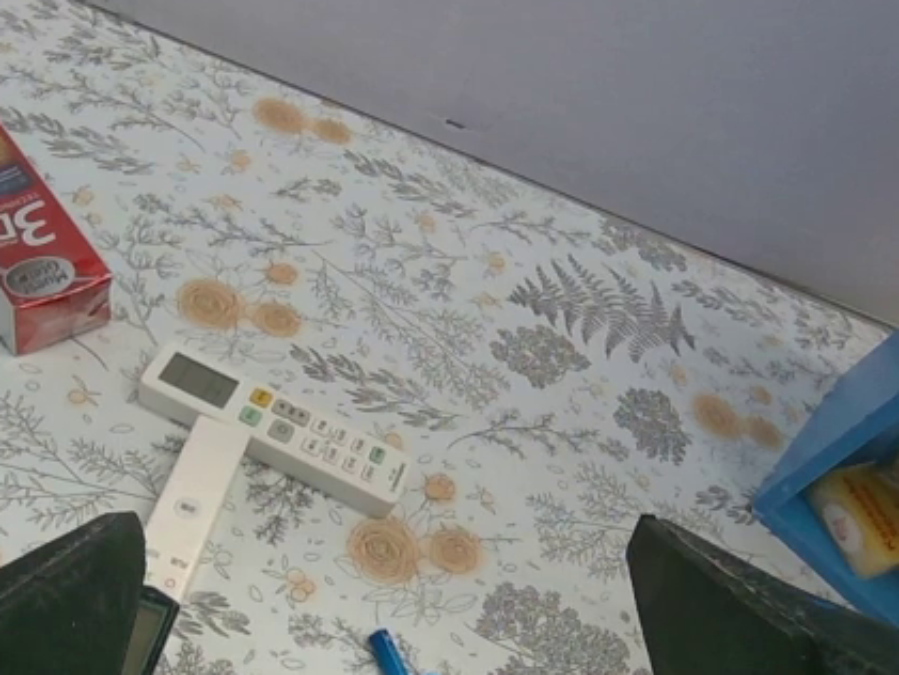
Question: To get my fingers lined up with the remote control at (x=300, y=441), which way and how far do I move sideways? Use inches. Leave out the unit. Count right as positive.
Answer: -2.0

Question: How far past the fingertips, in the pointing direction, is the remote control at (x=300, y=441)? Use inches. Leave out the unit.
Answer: 7.8

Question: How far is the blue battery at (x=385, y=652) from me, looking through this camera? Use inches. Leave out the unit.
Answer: 15.9

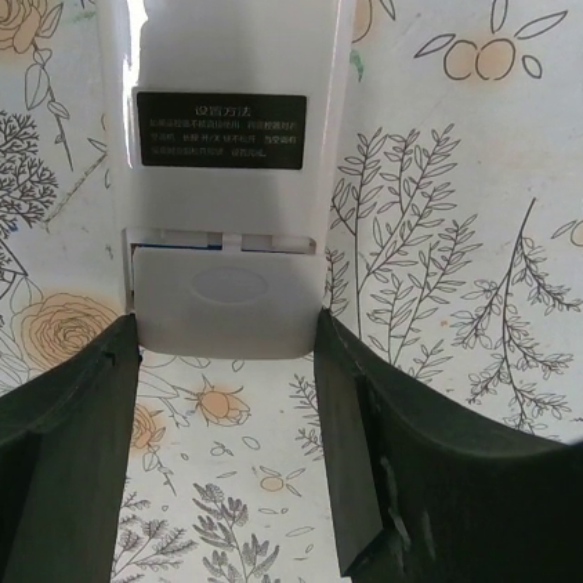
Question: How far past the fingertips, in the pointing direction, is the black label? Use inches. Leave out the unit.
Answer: 0.6

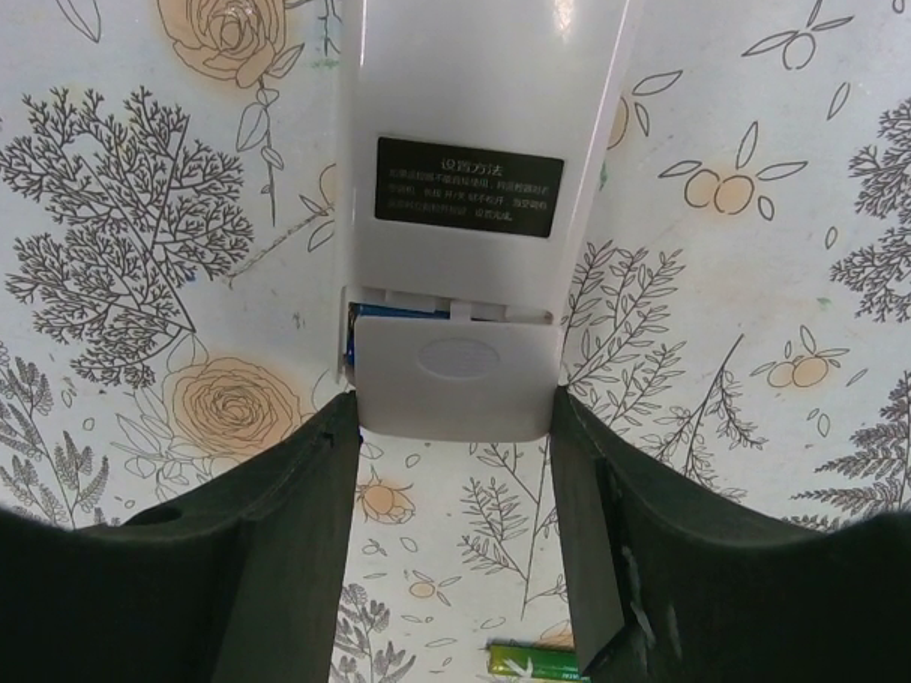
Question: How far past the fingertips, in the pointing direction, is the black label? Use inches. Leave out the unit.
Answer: 0.6

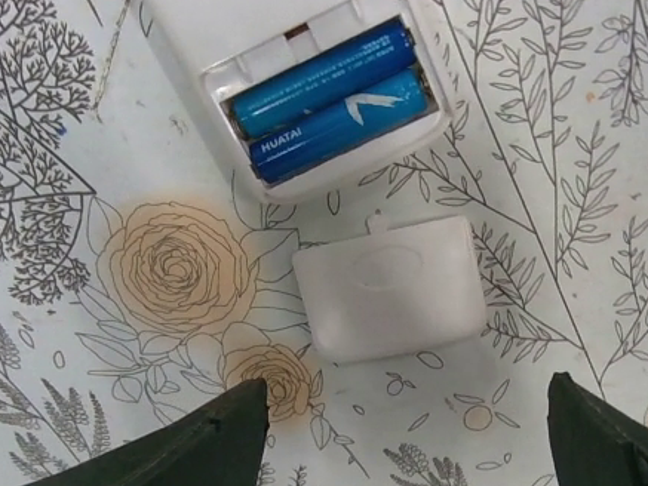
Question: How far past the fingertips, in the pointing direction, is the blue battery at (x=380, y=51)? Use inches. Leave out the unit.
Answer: 1.8

